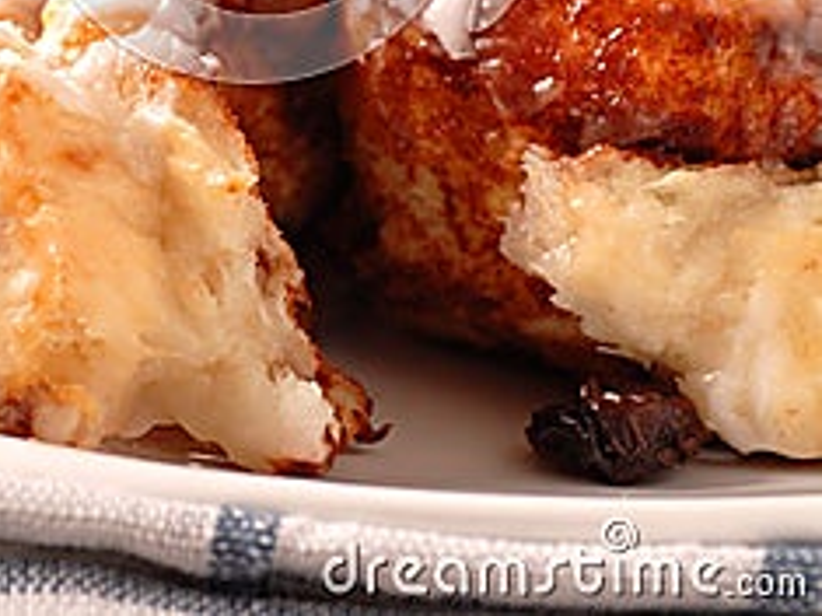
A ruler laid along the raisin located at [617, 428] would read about 1.4 centimeters.
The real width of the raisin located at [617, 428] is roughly 0.9 centimeters.
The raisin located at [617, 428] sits 40.0 centimeters from the camera.
